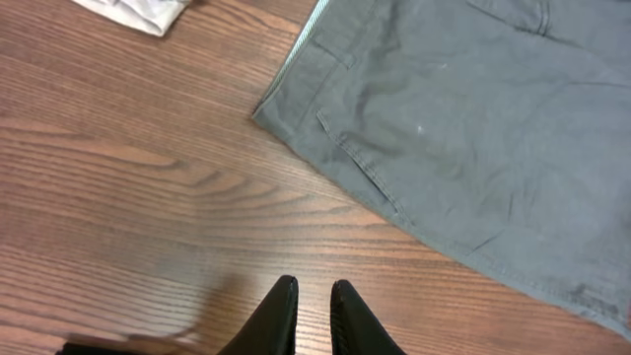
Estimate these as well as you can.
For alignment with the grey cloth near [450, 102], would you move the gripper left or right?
Right

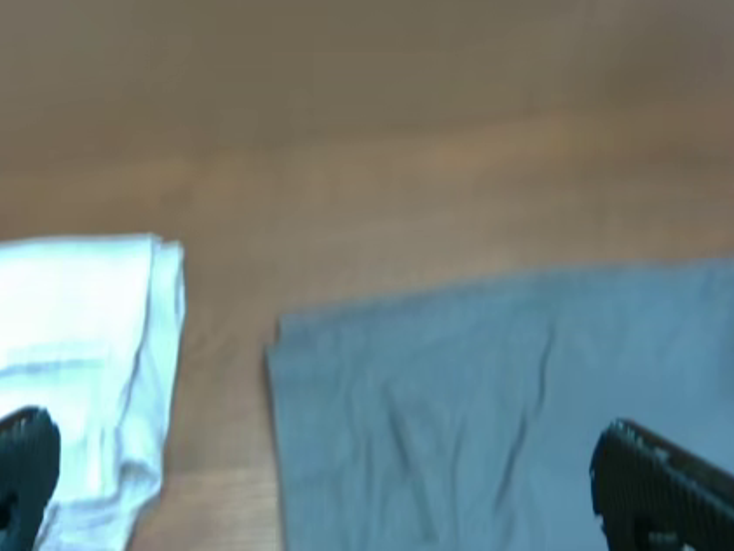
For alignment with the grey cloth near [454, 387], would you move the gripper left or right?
Right

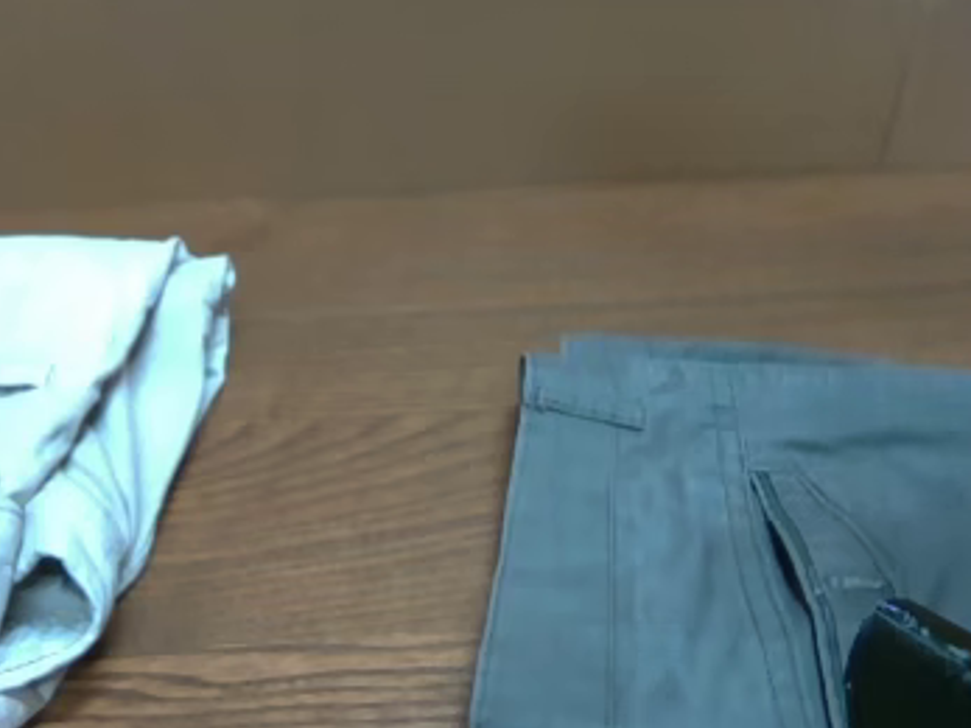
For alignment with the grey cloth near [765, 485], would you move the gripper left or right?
Right

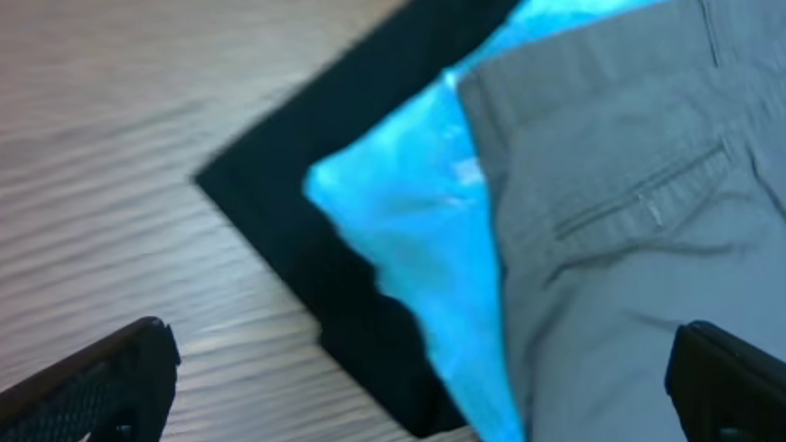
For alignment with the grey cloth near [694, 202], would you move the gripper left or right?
Right

